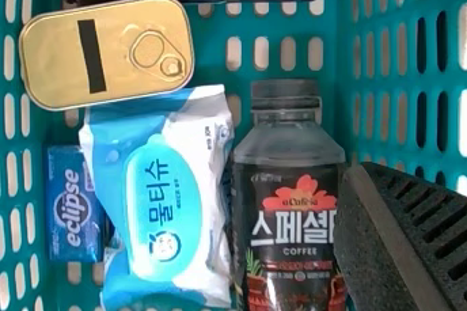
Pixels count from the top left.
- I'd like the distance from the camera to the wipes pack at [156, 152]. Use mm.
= 310
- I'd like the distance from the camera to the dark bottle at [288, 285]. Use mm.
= 291
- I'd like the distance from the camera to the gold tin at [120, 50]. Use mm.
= 309
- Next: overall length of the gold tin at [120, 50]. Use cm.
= 10.1
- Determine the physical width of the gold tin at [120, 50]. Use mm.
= 56
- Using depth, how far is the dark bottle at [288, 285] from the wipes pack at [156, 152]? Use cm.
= 10.5
